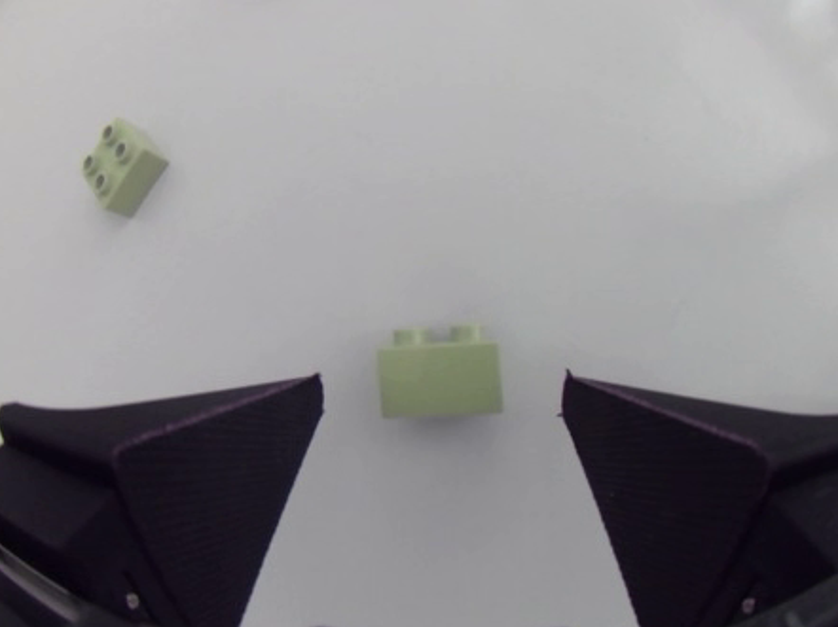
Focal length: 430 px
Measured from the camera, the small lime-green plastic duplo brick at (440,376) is 0.105 m away.
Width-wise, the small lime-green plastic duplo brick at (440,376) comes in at 0.019 m.
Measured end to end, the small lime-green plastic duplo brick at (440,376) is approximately 0.030 m.
